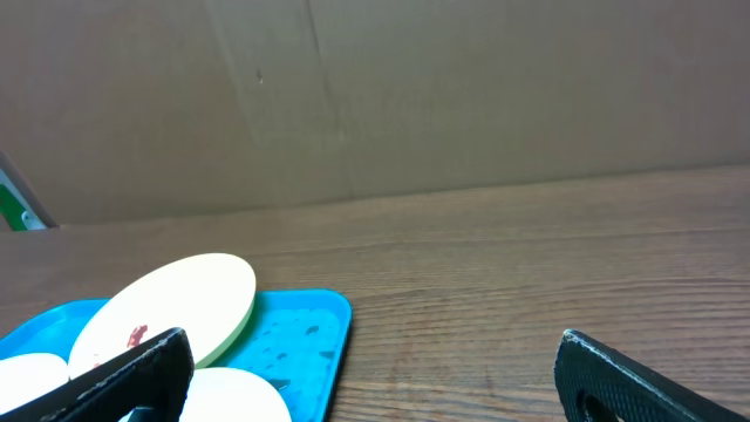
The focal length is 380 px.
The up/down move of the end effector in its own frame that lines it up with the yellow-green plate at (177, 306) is 21 cm down.
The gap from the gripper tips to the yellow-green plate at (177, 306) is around 42 cm.
